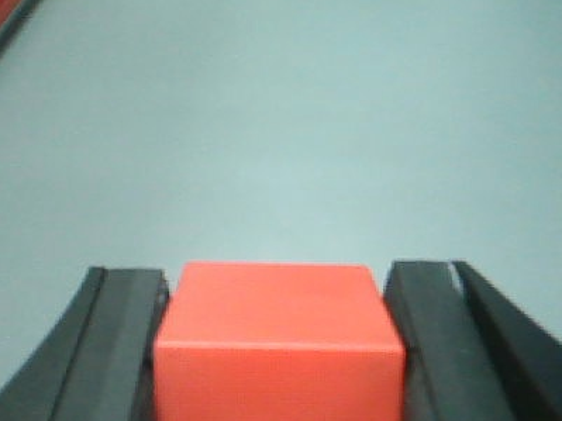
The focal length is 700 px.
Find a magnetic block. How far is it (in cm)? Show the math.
Pixel: (279, 371)
Edges: (154, 372), (403, 372)
Apparent size = 403 - 154 = 249 px
Real size ≈ 3.5 cm
Distance from the camera = focal length × real size / apparent size = 700 × 3.5 / 249 = 9.8 cm
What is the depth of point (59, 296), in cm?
134.3
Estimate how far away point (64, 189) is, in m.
1.580
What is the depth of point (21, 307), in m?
1.332
